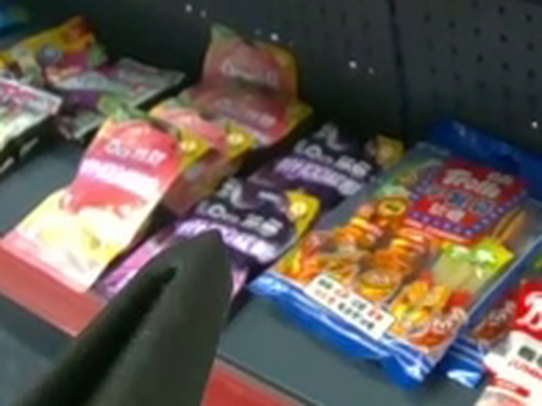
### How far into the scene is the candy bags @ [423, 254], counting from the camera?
26.1 inches

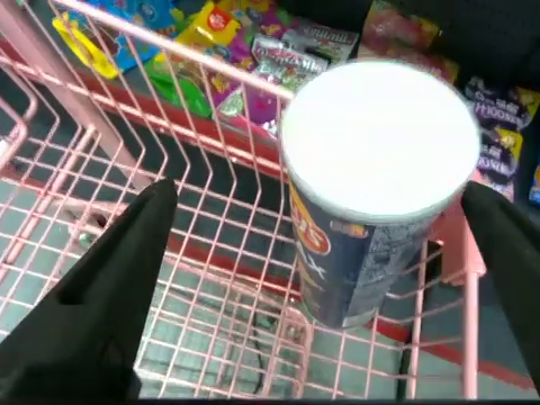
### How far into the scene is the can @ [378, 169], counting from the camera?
4.6 inches

